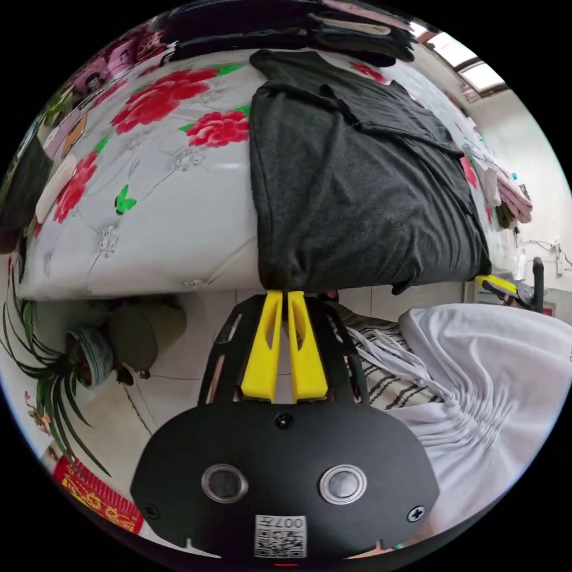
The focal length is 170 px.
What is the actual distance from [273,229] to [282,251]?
0.073ft

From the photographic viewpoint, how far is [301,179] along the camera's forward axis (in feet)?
0.484

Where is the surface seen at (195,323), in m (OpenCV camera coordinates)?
(-0.600, 0.217, 0.994)

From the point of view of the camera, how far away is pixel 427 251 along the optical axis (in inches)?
7.42

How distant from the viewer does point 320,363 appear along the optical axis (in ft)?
0.231

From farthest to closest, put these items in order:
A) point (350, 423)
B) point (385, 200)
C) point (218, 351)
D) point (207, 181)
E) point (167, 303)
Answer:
point (167, 303)
point (385, 200)
point (207, 181)
point (218, 351)
point (350, 423)

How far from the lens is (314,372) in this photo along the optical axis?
0.067 meters

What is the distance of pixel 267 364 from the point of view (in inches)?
2.78

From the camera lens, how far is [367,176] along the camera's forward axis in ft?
0.543

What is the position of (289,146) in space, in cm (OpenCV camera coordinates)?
(0.2, -15.3, 14.0)

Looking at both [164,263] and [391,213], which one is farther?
[391,213]

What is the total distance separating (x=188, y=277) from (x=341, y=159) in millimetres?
215

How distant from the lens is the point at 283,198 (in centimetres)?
14.6

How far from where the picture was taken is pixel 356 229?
0.536 ft

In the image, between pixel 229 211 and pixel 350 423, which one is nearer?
pixel 350 423

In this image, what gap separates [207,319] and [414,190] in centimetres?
114.5

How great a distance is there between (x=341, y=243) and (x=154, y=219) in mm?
193

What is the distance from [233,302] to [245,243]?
37.22 inches

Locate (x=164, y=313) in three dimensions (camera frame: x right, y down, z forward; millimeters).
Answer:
(-624, 117, 715)

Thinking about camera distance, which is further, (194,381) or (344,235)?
(194,381)

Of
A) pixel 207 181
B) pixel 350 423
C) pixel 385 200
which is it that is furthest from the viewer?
pixel 385 200

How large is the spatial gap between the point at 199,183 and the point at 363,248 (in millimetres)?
184

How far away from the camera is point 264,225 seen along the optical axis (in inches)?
5.70
